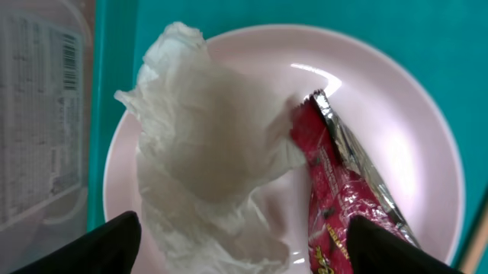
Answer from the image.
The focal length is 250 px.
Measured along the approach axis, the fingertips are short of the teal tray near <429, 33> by 0.078 m.
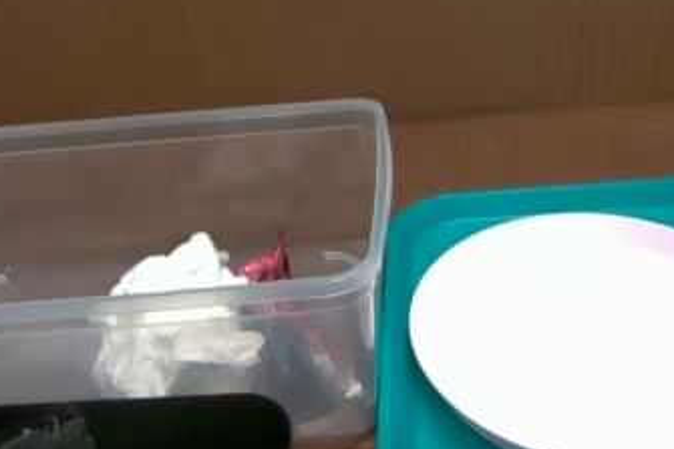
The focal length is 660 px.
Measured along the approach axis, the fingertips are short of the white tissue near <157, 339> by 0.134 m.
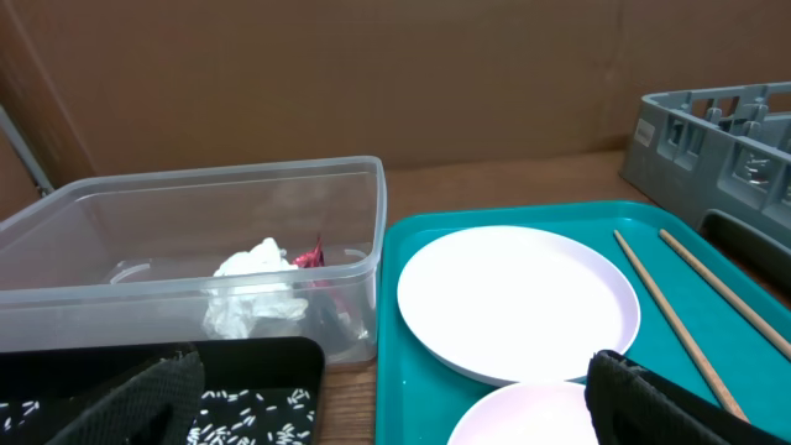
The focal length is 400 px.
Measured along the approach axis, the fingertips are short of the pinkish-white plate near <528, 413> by 0.080 m.
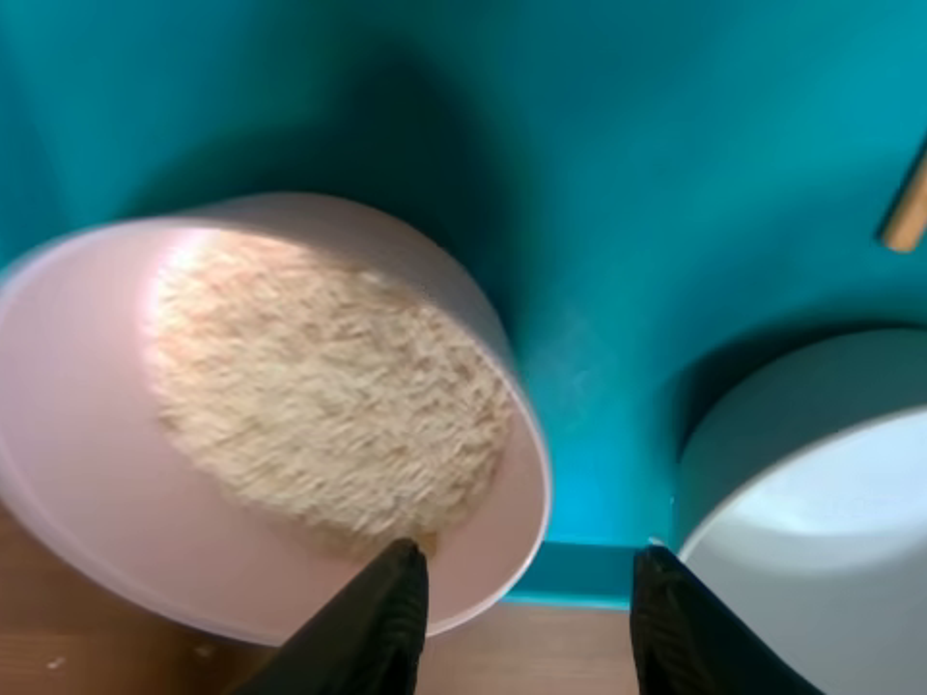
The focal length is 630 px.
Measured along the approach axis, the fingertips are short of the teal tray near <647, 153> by 0.074 m.
